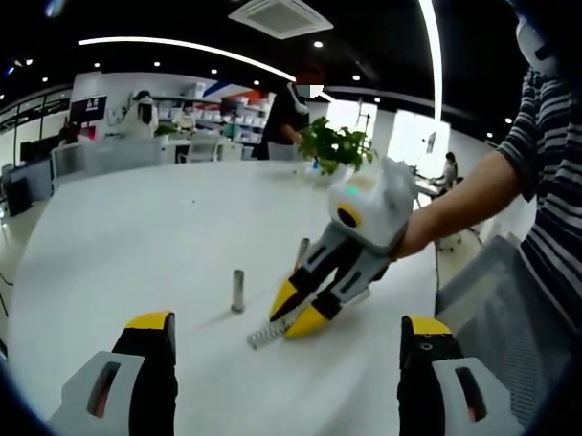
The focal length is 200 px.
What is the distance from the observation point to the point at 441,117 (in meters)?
3.400

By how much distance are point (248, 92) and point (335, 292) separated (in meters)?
5.746

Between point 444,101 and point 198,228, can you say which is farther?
point 444,101

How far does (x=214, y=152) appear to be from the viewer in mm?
2724

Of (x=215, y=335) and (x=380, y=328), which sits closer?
(x=215, y=335)

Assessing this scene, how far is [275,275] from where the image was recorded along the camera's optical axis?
290 millimetres

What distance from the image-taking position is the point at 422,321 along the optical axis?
8.2 cm

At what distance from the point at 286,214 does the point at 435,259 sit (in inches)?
16.09

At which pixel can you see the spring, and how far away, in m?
(262, 336), 0.186 m

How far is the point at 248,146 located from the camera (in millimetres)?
4289

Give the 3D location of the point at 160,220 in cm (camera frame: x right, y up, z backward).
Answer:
(-28.2, -0.4, -37.4)

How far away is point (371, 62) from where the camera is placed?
295.1 centimetres

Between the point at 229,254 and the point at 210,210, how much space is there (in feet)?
0.626

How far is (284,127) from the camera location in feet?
4.545

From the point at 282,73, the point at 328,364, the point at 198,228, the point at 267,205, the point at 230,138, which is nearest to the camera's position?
the point at 328,364

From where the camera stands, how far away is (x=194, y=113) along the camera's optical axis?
397.0cm

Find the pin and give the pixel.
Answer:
[236, 291]

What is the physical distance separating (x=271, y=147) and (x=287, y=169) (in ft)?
1.266

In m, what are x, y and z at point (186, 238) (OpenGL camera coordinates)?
(-0.190, -0.036, -0.333)
